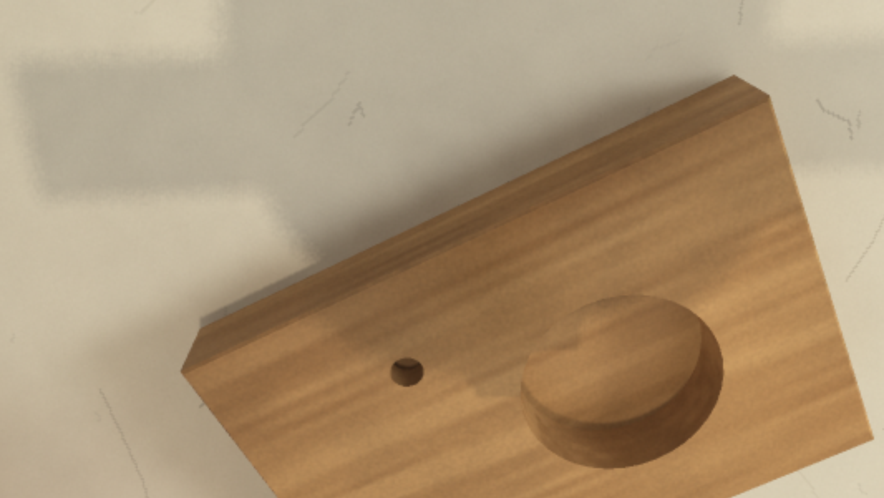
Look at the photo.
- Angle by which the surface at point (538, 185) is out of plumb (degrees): 0 deg
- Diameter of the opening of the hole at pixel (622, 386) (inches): 1.3in
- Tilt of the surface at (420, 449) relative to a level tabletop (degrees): 0 deg
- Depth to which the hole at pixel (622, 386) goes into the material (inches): 0.4in
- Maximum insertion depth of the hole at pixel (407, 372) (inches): 0.2in
